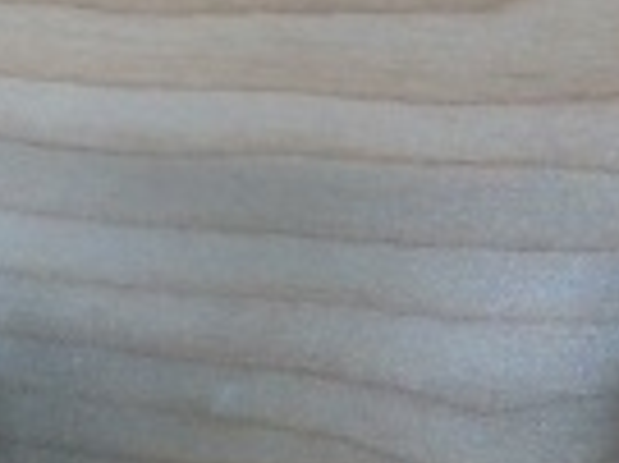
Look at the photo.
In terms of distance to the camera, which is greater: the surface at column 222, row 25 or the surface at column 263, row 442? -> I'd go with the surface at column 222, row 25.
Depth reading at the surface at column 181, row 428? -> The depth is 0.129 m.
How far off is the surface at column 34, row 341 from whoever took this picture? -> 0.131 m from the camera.
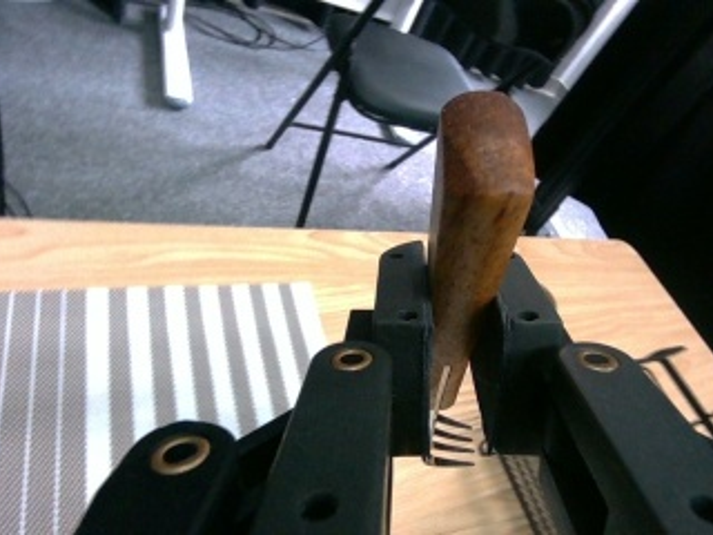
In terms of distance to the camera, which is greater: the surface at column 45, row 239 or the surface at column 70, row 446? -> I'd go with the surface at column 45, row 239.
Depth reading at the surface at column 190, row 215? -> The depth is 1.185 m.
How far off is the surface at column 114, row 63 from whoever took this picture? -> 1.431 m from the camera.
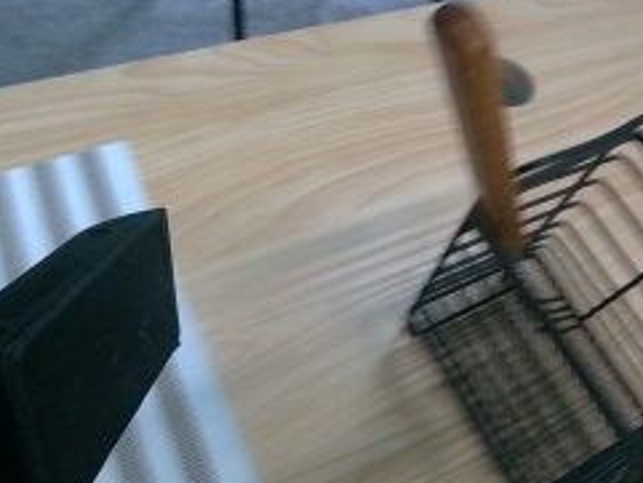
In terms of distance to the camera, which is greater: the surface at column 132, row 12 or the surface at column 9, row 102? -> I'd go with the surface at column 132, row 12.
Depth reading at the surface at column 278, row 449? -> The depth is 0.259 m.
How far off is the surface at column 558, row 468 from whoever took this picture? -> 0.266 m from the camera.
